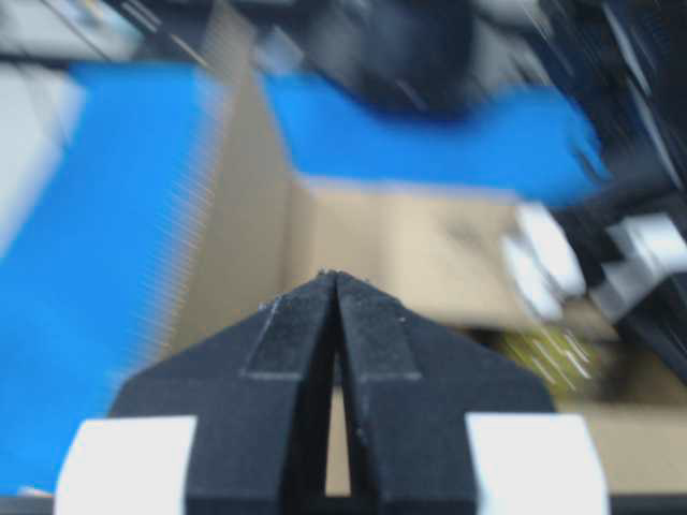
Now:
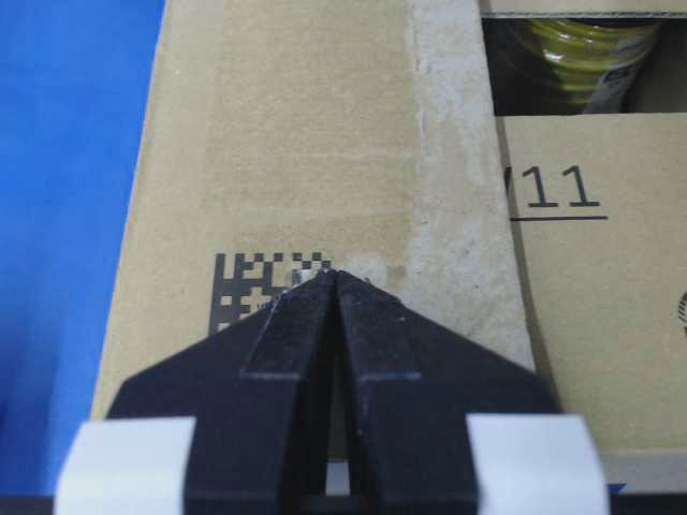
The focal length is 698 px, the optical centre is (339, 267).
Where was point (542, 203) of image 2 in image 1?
hidden
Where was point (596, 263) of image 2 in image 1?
out of view
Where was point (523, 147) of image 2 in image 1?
hidden
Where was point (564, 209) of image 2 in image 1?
hidden
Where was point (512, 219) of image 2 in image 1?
hidden
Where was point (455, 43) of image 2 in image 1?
hidden
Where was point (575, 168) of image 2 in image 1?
hidden
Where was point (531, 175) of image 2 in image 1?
hidden
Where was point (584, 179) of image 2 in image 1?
hidden
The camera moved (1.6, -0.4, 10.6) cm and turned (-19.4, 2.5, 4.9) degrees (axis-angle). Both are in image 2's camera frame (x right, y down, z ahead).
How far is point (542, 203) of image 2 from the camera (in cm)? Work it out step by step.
Match in image 1: hidden, so can't triangulate
Estimated depth ≈ 17.5 cm
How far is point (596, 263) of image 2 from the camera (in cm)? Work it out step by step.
Match in image 1: out of view, so can't triangulate
Estimated depth ≈ 16.7 cm
